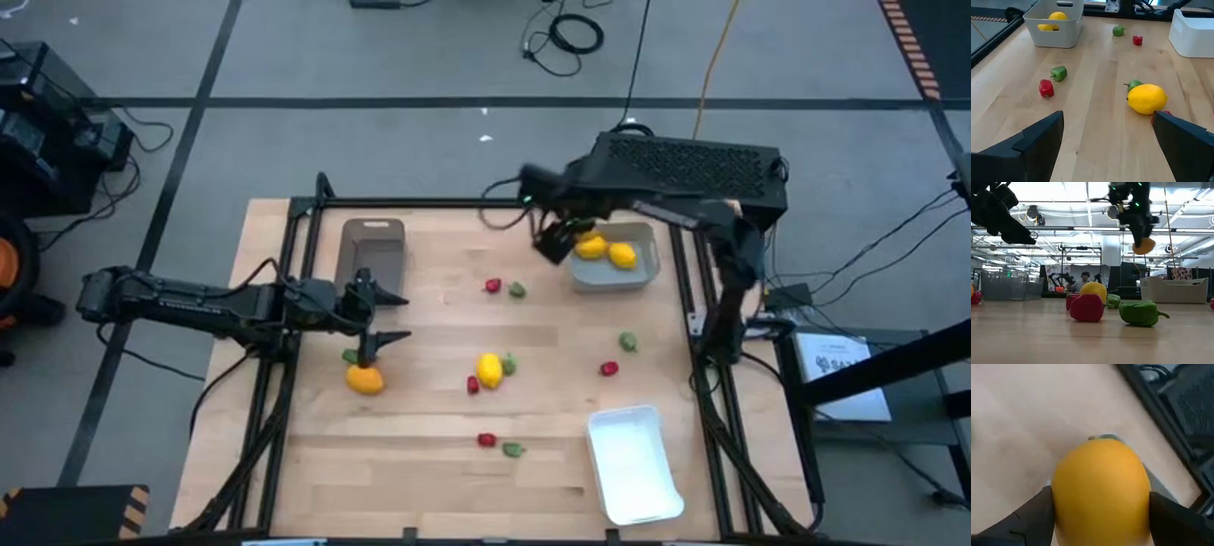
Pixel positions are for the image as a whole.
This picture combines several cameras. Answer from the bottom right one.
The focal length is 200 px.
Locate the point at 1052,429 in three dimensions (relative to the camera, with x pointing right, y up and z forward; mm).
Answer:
(-58, 36, 286)

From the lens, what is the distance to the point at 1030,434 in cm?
27.6

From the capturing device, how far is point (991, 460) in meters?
0.263

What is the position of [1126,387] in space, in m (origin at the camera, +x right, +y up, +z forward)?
(0.052, 0.105, 0.316)

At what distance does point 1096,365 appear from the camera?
0.295m

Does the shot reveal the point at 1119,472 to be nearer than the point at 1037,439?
Yes

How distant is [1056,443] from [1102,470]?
206mm

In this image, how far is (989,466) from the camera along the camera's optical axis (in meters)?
0.263

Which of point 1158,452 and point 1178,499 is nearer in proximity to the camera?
point 1158,452

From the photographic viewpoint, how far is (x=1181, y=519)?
0.074 m

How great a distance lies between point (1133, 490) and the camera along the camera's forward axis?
0.306 feet

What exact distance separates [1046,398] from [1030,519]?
0.236 meters

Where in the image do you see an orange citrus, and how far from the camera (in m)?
(1100, 499), 0.090 m

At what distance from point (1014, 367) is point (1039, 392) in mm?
43

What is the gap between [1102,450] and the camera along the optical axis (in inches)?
3.93

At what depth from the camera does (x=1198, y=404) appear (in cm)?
35.5

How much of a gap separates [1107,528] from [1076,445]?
21.8cm
